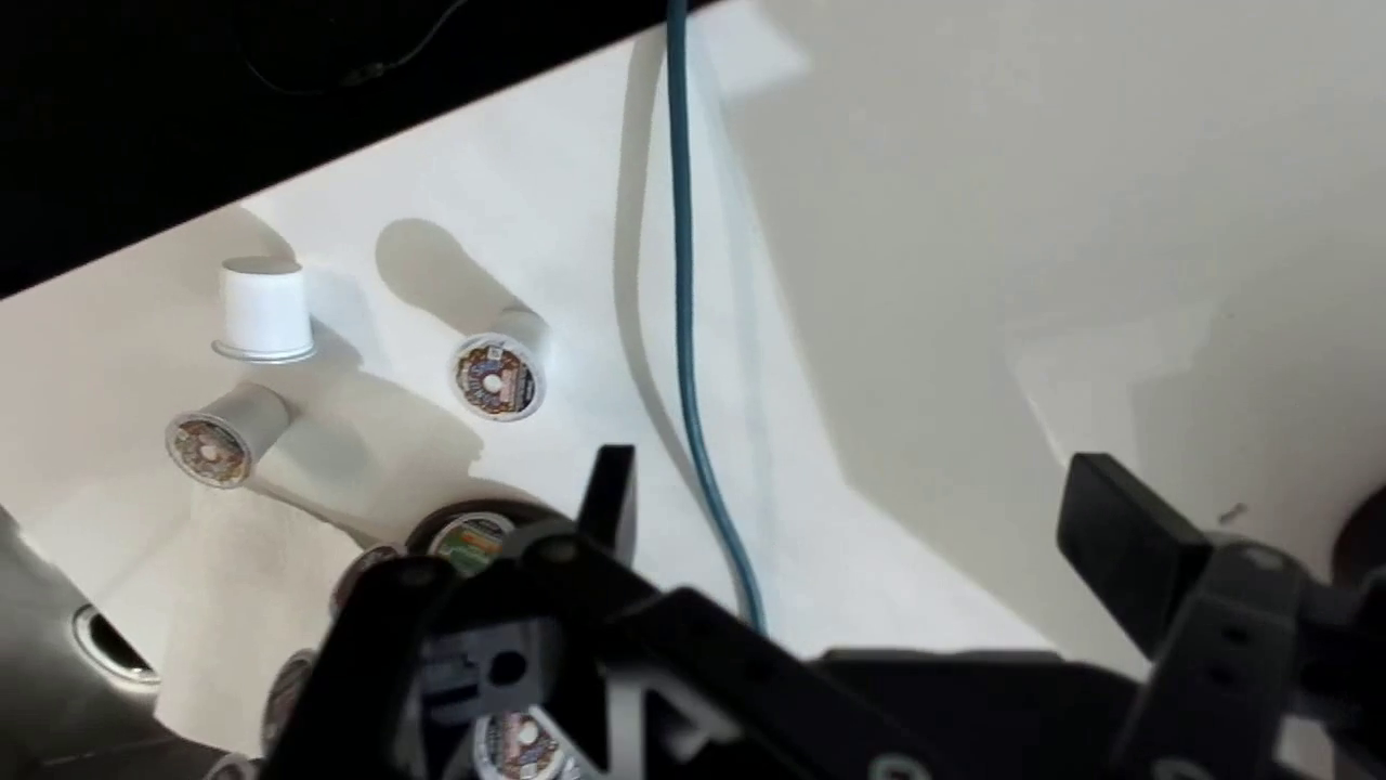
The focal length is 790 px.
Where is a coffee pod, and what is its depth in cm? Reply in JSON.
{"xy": [498, 377], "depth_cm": 38.0}
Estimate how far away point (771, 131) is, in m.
0.359
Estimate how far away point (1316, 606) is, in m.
0.110
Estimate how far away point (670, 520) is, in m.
0.465
